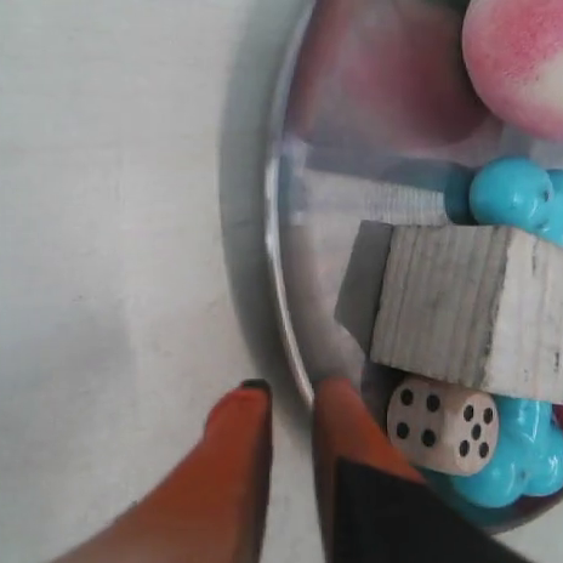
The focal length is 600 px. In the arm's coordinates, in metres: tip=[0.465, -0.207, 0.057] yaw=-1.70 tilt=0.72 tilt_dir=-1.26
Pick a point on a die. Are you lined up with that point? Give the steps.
Die: pixel (443, 424)
Where the gripper would land if it went straight down: (156, 365)
Gap right in the image ≈ 0.087 m
Gap up in the image ≈ -0.028 m
Image right, in the arm's axes = (cos(yaw), sin(yaw)) = (cos(-1.70), sin(-1.70)) = (-0.129, -0.992)
Image up, in the arm's axes = (-sin(yaw), cos(yaw)) = (0.992, -0.129)
Move = gap right * image right + gap up * image up = 0.087 * (-0.129, -0.992) + (-0.028) * (0.992, -0.129) = (-0.039, -0.083) m
New position = tip + move = (0.465, -0.207) + (-0.039, -0.083) = (0.426, -0.290) m
Length of the move = sqrt((-0.039)^2 + (-0.083)^2) = 0.092 m
Lined up (within 0.02 m)? 0.092 >= 0.02, so no
